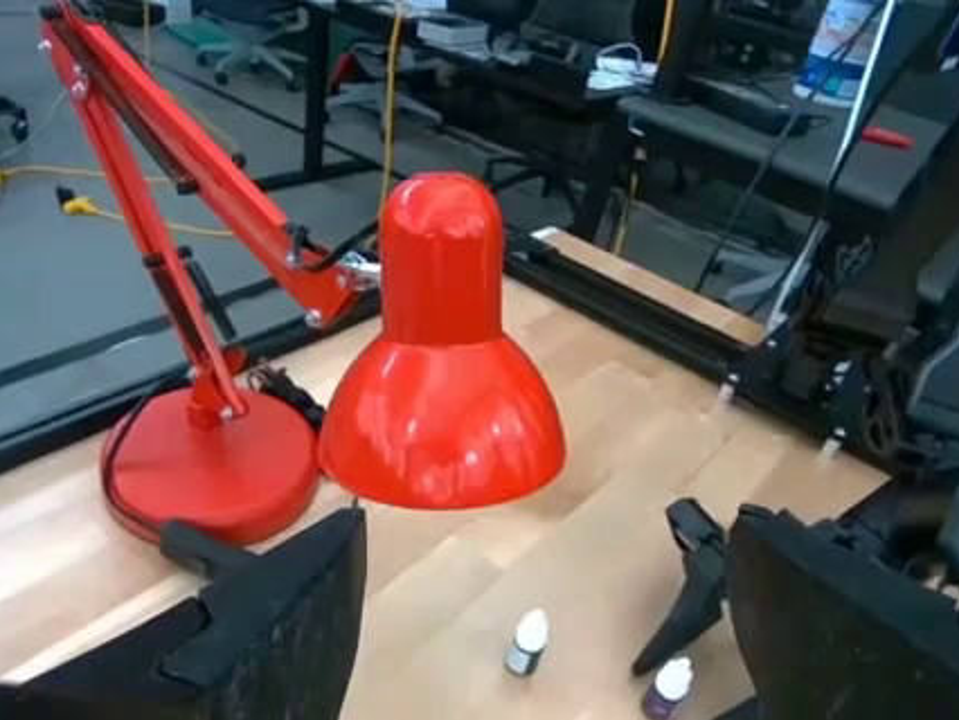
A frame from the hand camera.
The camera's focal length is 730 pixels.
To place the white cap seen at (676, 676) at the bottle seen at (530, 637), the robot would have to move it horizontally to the left in the image.
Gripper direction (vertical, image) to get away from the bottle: up.
